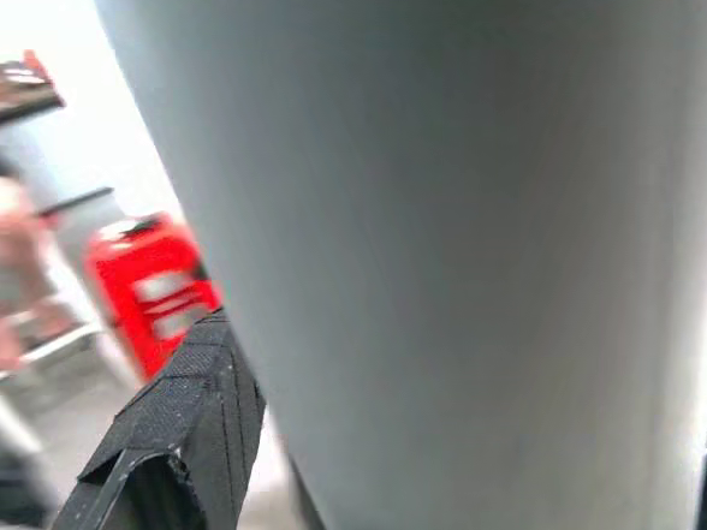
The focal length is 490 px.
Input: Please tell me the depth of point <167, 380> as seen from the camera.
(1) 104 millimeters
(2) 152 millimeters
(3) 221 millimeters
(4) 71 millimeters
Output: 4
Input: Please tell me the depth of point <422, 258> as seen from the camera.
(1) 81 millimeters
(2) 12 millimeters
(3) 22 millimeters
(4) 43 millimeters
Output: 4
Input: Please tell me the depth of point <215, 478> as seen from the camera.
(1) 68 millimeters
(2) 128 millimeters
Output: 1
Input: Please tell me the depth of point <403, 30> as seen from the camera.
(1) 24 millimeters
(2) 81 millimeters
(3) 36 millimeters
(4) 54 millimeters
Output: 3
Input: Please tell me the depth of point <467, 220> as seen from the camera.
(1) 22 millimeters
(2) 77 millimeters
(3) 41 millimeters
Output: 3
Input: Please tell me the depth of point <481, 297> as seen from the camera.
(1) 9 millimeters
(2) 26 millimeters
(3) 15 millimeters
(4) 44 millimeters
Output: 4
Input: From the viewpoint of this shot, is point <636, 75> under 24 millimeters away?
(1) Yes
(2) No
Output: 2
Input: Work out how far point <481, 297> is from point <636, 75>.
Output: 22 millimeters
